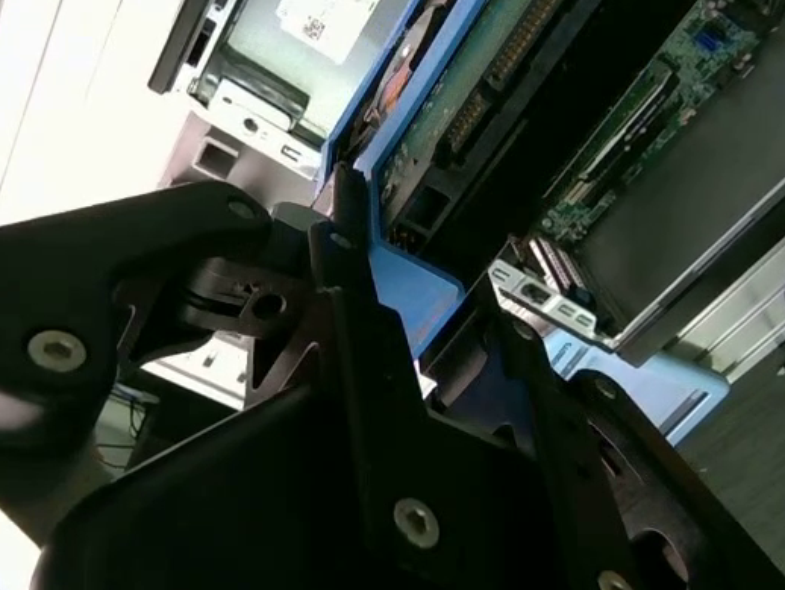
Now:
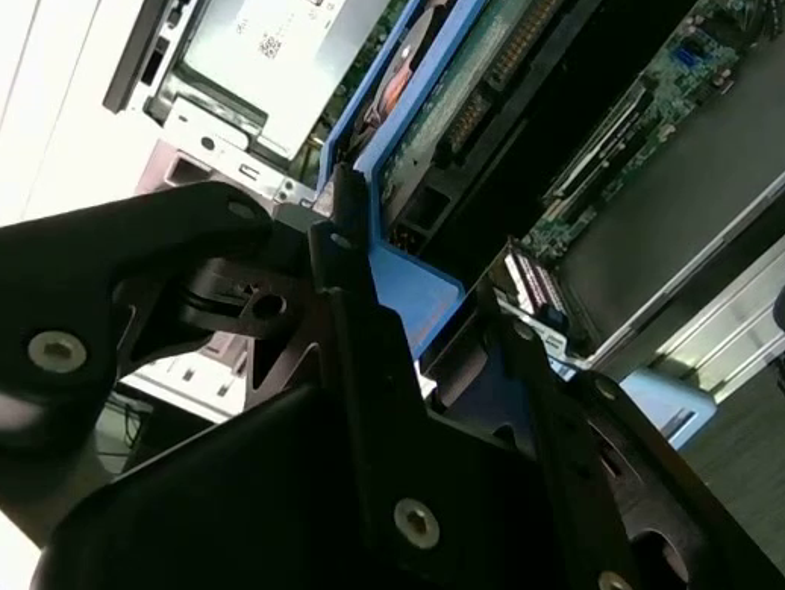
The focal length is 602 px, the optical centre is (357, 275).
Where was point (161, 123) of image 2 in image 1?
[205, 105]
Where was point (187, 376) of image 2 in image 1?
[207, 362]
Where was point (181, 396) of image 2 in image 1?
[200, 382]
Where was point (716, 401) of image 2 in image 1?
[728, 381]
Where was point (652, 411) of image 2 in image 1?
[663, 398]
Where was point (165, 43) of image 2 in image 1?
[212, 24]
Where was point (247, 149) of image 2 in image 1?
[290, 131]
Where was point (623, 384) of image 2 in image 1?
[641, 370]
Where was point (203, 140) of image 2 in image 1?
[246, 121]
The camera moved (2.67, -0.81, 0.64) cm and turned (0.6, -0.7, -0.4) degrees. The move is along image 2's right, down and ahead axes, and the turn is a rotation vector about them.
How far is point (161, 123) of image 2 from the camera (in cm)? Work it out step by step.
In image 1: (205, 105)
Lens distortion: small
With the camera's turn undone = (205, 105) rotated by (-0.6, 0.7, 0.4) degrees = (214, 111)
Shift in x = 214 - 161 = 53 px
Pixels from centre = 214 - 357 = -143 px
Depth = (focal length * move right - pixels from centre * move ahead) / shift = (602 * 2.67 - (-143) * 0.64) / 53 = (1607.34 - (-91.52)) / 53 = 1698.86 / 53 = 32.1 cm
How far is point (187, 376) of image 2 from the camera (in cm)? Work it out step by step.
In image 1: (207, 362)
Lens distortion: small
With the camera's turn undone = (207, 362) rotated by (-0.6, 0.7, 0.4) degrees = (214, 367)
Shift in x = 214 - 187 = 27 px
Pixels from centre = 214 - 357 = -143 px
Depth = (focal length * move right - pixels from centre * move ahead) / shift = (602 * 2.67 - (-143) * 0.64) / 27 = (1607.34 - (-91.52)) / 27 = 1698.86 / 27 = 62.9 cm
